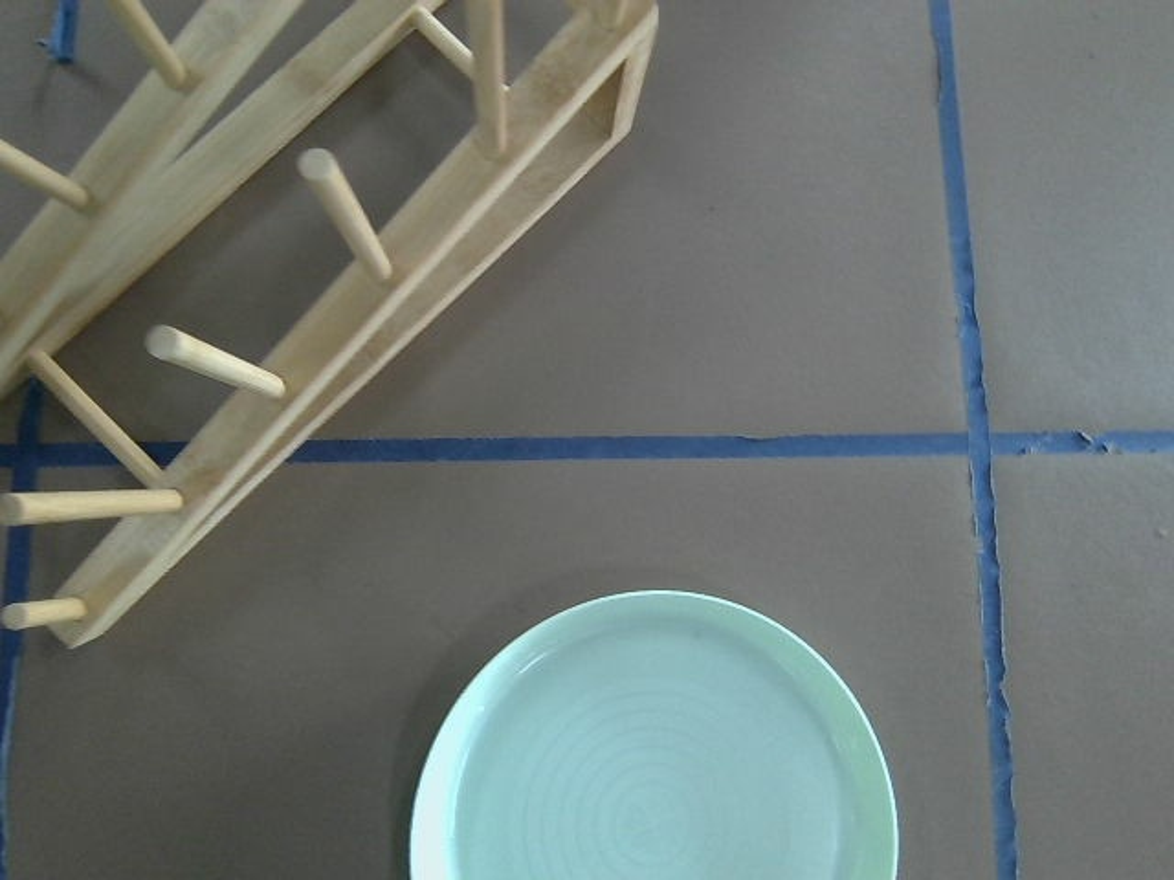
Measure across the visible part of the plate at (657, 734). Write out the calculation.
Real size: about 16.9 cm
Edges: (439, 735), (874, 735)
Size in pixels = 874 - 439 = 435 px
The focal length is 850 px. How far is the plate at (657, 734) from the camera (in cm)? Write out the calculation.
Distance = focal length * real size / size in pixels = 850 * 16.9 / 435 = 33.0 cm
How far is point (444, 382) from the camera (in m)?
0.36
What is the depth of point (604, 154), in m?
0.38
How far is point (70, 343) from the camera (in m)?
0.35
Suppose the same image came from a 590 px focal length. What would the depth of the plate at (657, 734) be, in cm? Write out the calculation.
Distance = focal length * real size / size in pixels = 590 * 16.9 / 435 = 22.9 cm
